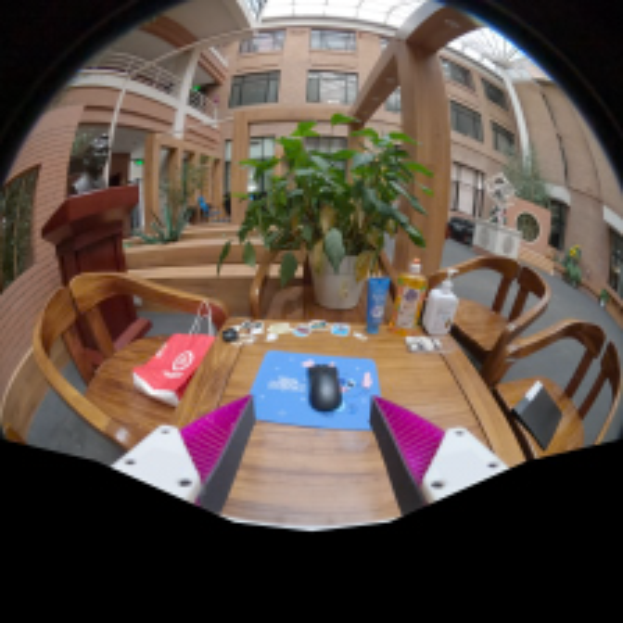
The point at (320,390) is 3.6 centimeters above the tabletop.
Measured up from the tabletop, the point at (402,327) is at 2.7 centimeters.
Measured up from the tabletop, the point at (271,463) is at 0.0 centimeters.
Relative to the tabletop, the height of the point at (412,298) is 11.7 centimeters.
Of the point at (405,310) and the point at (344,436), the point at (405,310) is higher.
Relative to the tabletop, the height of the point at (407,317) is 5.9 centimeters.
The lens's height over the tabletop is 35.9 centimeters.
